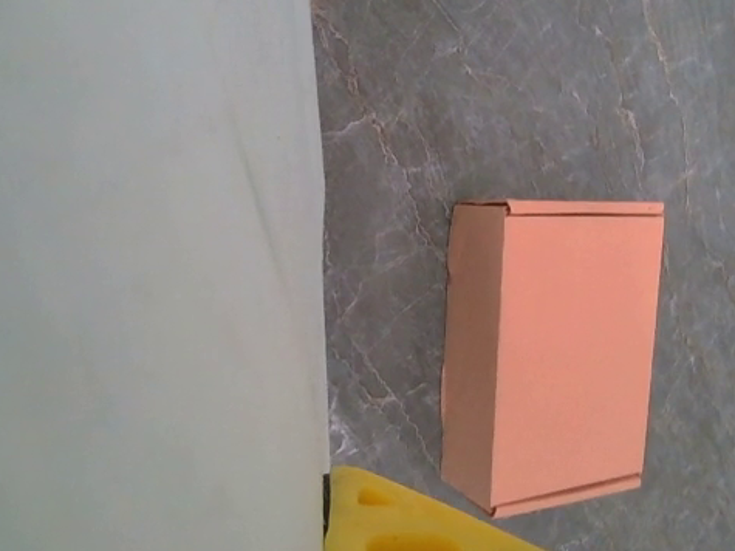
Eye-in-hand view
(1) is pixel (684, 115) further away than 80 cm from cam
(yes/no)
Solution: no
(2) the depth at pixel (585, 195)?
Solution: 35.4 cm or so.
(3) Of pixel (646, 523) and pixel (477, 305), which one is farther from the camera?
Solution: The more distant is pixel (646, 523).
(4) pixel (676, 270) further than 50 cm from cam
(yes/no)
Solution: no
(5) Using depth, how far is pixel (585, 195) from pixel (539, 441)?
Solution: approx 14.3 cm
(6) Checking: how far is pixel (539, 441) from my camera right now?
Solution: Close to 30.4 cm.
